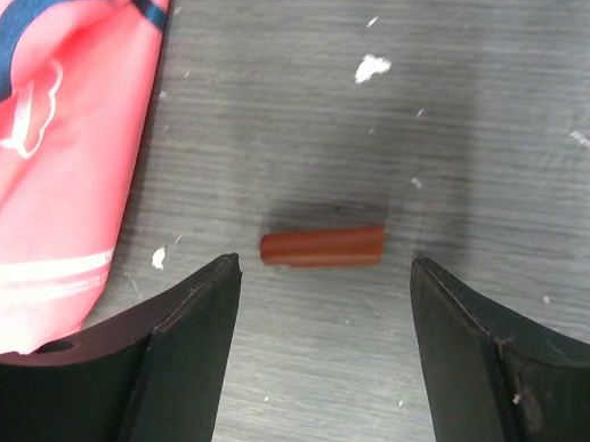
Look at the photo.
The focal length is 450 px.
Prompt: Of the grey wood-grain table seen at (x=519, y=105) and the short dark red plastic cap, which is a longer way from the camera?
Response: short dark red plastic cap

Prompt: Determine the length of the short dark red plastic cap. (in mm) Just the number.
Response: 43

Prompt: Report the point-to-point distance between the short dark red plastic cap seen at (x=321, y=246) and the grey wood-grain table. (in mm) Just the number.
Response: 74

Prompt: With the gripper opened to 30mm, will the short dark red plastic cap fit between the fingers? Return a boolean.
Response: True

